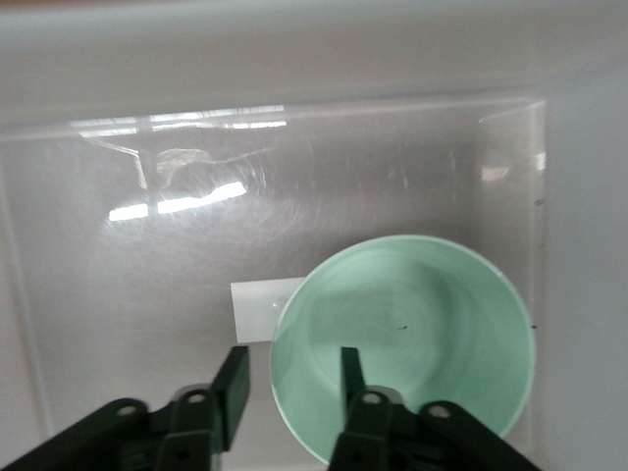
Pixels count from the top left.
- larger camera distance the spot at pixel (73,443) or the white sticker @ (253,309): The white sticker @ (253,309).
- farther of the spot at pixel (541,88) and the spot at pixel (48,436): The spot at pixel (48,436).
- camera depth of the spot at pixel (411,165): 202 millimetres.
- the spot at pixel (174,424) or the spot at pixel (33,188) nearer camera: The spot at pixel (174,424).
